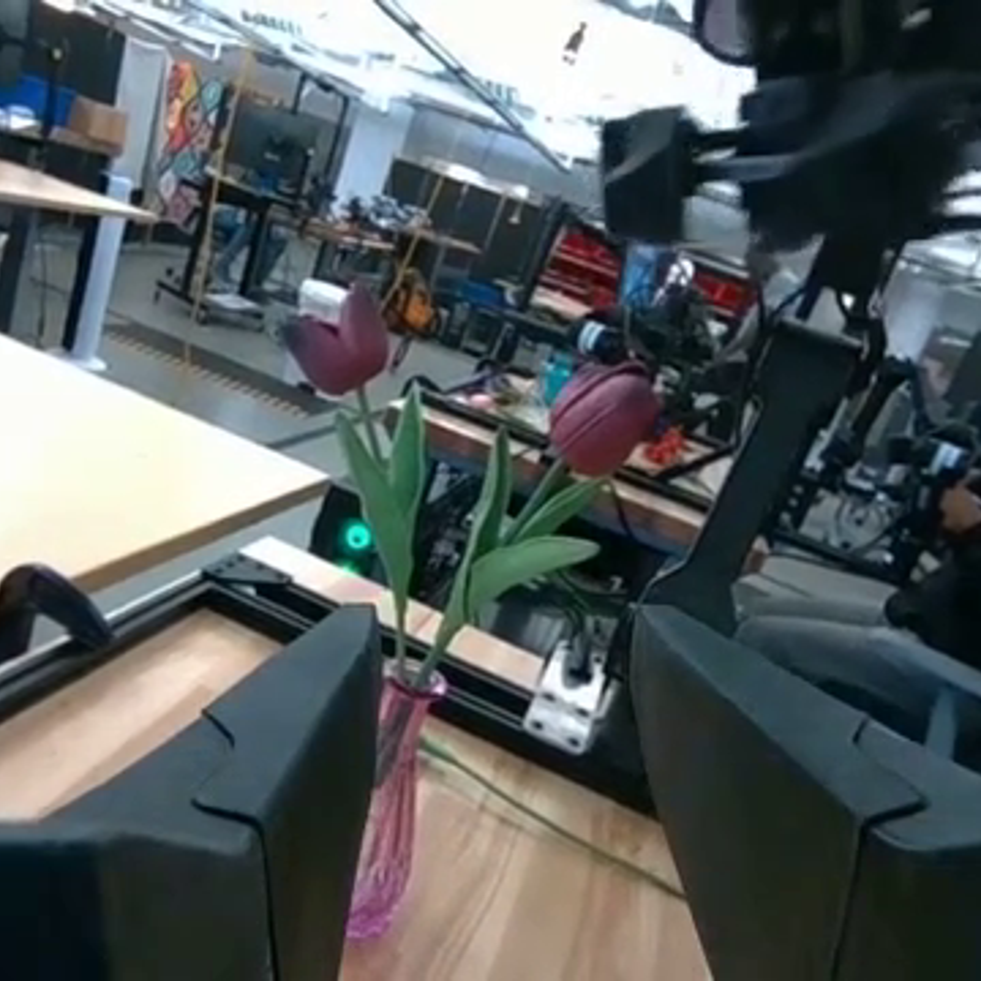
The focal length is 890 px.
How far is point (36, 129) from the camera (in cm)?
414.5
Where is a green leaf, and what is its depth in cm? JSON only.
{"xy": [524, 559], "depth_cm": 38.3}
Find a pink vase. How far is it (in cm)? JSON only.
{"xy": [385, 859], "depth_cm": 46.5}
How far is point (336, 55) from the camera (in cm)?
544.4
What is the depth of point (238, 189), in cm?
547.8
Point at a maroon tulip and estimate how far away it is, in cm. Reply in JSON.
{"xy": [609, 404], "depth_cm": 35.1}
